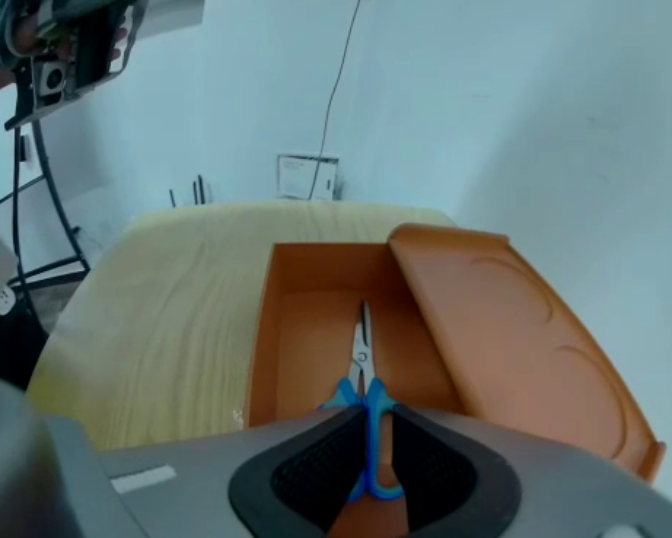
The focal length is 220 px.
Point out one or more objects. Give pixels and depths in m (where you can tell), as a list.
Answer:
- blue-handled scissors (365, 375)
- open orange container (296, 324): 0.188 m

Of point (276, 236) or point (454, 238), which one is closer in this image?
point (454, 238)

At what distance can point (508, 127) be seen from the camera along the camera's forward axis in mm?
255

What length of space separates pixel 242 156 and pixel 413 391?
1.189 meters

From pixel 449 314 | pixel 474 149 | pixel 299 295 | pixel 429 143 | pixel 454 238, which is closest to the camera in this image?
pixel 449 314

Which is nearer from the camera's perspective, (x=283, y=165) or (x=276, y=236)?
(x=276, y=236)

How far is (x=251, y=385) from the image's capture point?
94mm

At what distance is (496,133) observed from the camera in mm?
280

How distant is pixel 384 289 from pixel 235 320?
0.471 feet

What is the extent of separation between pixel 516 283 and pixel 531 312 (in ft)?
0.109

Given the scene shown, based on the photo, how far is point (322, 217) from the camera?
1.148 ft

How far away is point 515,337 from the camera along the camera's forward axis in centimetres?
10.7

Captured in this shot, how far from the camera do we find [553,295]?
0.131 m

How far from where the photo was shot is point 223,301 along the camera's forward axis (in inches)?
8.10

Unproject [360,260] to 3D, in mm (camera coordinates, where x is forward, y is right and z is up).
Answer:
(197, 22, 8)

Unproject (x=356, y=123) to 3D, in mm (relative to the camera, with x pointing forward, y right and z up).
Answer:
(941, 72, 677)

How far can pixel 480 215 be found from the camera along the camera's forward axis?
0.333m
